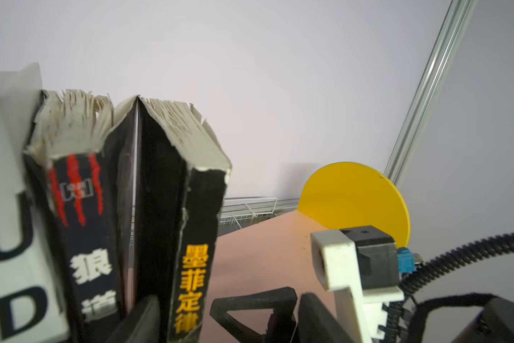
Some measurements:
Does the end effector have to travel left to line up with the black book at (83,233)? yes
